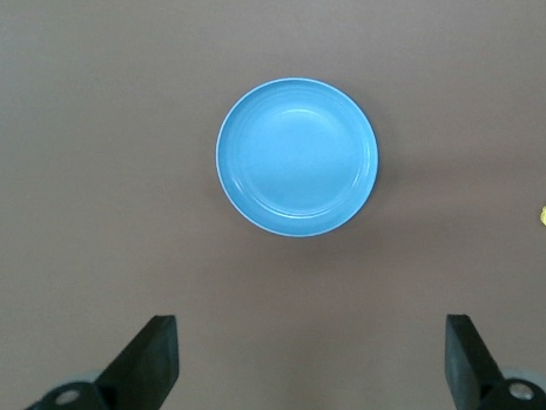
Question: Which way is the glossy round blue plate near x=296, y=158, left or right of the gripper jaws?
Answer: left

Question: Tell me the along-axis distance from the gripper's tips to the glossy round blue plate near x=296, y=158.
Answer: 41.3 cm

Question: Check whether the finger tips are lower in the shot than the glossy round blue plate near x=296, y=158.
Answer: yes

